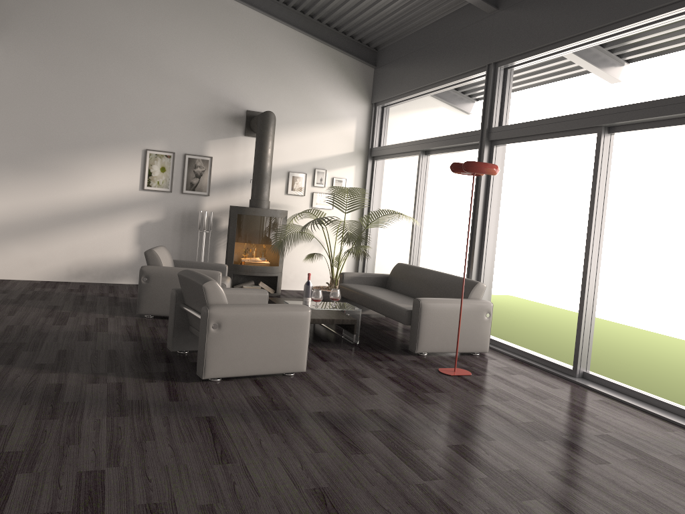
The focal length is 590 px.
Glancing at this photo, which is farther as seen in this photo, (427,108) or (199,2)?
(427,108)

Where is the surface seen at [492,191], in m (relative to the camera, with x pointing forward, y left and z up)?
(6.59, -1.66, 0.48)

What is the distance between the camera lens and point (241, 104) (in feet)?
28.9

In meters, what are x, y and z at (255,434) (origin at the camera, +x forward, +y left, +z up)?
(3.31, 0.49, -1.12)

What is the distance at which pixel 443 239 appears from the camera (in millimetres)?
10236

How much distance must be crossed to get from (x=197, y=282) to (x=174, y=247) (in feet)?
14.8

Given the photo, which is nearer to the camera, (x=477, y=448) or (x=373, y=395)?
(x=477, y=448)

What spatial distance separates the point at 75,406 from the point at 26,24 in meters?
6.23

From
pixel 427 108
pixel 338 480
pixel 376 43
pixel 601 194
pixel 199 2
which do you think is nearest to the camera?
pixel 338 480

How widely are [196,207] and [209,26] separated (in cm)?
263

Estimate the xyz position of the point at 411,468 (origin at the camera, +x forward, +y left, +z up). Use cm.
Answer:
(304, -35, -120)

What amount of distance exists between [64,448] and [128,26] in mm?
6764

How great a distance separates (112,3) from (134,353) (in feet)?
18.0

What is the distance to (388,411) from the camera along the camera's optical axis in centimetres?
391

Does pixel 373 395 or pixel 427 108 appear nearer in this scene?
pixel 373 395

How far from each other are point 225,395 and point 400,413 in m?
1.16

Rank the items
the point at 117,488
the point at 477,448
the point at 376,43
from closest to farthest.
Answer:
the point at 117,488 → the point at 477,448 → the point at 376,43

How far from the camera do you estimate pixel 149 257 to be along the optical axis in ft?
20.6

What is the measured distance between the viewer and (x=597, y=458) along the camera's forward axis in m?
3.41

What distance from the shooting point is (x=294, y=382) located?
4363 mm

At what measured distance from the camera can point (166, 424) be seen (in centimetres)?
333

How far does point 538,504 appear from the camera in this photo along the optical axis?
9.09 ft

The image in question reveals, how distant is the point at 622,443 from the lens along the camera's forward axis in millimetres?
3695
